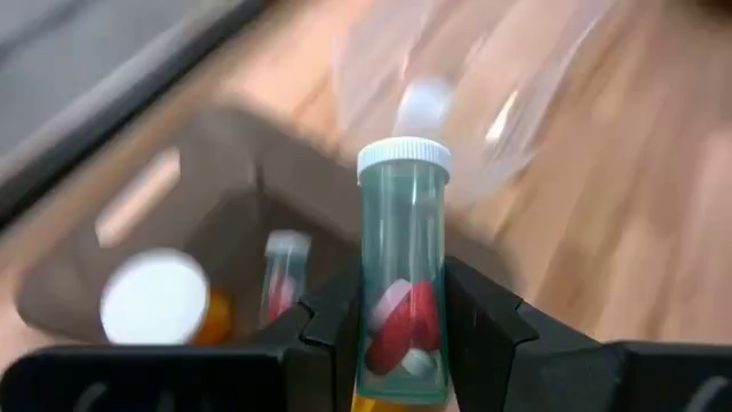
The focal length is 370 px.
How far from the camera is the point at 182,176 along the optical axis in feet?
0.895

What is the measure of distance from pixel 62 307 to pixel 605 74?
1.624ft

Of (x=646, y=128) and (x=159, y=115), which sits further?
(x=646, y=128)

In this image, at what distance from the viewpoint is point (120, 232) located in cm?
25.0

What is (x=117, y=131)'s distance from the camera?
0.284 metres

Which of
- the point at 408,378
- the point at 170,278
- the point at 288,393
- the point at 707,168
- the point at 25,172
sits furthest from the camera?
the point at 707,168

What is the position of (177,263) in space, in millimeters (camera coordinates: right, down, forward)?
(-92, 27, 179)

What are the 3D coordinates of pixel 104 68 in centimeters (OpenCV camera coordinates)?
(-22.2, -11.8, 30.8)

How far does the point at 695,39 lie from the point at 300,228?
1.589 feet

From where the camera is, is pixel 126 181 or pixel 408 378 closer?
pixel 408 378

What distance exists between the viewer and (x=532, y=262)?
27.5 centimetres

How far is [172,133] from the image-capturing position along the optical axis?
28.8 centimetres

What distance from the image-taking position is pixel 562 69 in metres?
0.369

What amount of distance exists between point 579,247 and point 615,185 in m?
0.075

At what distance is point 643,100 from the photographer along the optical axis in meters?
0.362

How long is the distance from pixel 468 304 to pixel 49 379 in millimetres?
66

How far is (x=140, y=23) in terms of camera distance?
0.336m

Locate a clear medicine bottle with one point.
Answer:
(403,206)
